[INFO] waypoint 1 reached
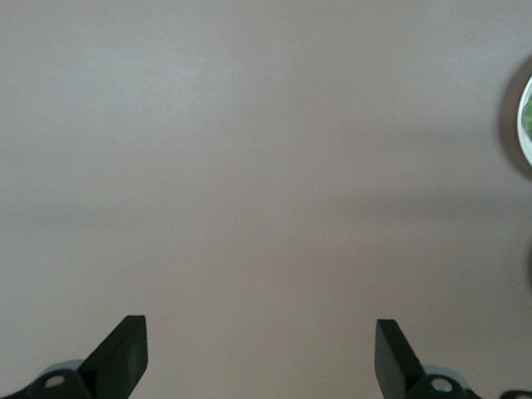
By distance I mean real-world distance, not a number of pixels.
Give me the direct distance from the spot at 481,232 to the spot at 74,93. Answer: about 0.603 metres
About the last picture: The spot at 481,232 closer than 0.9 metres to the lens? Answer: yes
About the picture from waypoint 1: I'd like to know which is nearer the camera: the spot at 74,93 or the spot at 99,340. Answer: the spot at 74,93
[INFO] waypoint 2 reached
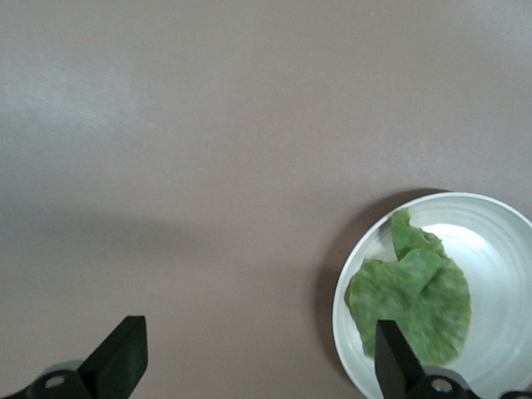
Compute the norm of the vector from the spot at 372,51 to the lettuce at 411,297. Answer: about 0.207 metres
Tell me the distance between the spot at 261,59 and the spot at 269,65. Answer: about 0.008 metres
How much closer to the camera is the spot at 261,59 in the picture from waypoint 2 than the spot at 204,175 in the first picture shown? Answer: 0.241 metres
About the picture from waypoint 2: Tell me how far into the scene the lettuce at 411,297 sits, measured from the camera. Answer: about 0.319 metres
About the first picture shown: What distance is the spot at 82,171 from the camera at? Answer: about 0.567 metres
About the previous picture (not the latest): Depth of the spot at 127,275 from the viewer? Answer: about 0.602 metres
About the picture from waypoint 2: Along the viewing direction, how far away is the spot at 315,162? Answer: about 0.324 metres
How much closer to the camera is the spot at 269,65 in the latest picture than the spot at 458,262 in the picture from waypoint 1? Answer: 0.241 metres
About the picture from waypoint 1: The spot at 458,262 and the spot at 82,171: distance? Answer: about 0.561 metres
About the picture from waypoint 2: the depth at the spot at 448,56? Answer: about 0.317 metres
